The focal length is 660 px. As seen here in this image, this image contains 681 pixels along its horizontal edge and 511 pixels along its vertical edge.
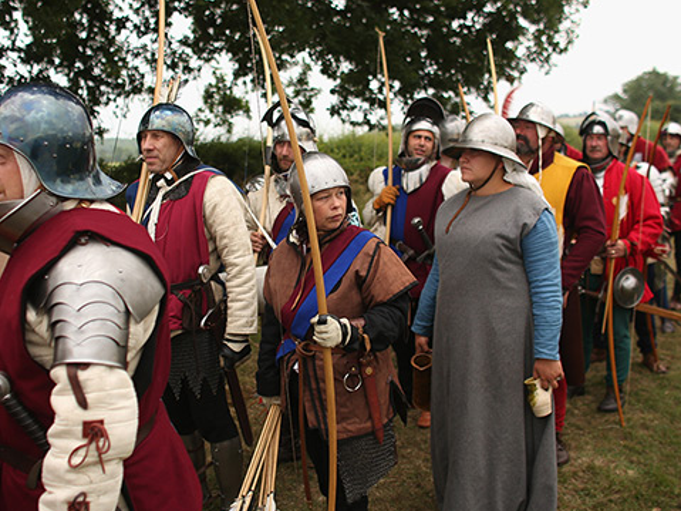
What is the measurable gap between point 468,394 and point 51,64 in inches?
252

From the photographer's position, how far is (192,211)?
3071 millimetres

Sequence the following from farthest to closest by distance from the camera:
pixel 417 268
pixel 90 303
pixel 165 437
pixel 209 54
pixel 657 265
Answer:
pixel 209 54, pixel 657 265, pixel 417 268, pixel 165 437, pixel 90 303

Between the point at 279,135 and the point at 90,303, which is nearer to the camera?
the point at 90,303

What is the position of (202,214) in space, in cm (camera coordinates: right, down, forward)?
(-66, -20, 308)

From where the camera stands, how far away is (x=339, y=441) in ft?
8.32

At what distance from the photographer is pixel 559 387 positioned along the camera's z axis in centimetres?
353

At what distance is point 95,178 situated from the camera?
169 cm

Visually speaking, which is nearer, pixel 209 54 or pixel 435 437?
pixel 435 437

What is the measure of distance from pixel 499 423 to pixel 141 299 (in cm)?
207

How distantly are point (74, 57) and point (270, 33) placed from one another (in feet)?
7.82

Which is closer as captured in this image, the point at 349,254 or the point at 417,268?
the point at 349,254

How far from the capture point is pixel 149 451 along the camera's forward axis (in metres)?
1.64

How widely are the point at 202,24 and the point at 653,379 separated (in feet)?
21.3

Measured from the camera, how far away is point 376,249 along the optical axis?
2.57 metres

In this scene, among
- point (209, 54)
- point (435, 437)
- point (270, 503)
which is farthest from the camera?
point (209, 54)

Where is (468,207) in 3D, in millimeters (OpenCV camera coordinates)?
(576, -218, 3054)

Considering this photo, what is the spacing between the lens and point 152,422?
167cm

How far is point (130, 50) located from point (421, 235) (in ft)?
18.3

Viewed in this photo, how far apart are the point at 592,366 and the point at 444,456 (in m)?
3.27

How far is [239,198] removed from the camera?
3196mm

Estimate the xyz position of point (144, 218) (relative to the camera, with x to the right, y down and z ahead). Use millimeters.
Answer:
(-991, -187, 3250)

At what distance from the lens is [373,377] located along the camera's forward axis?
2.54 meters
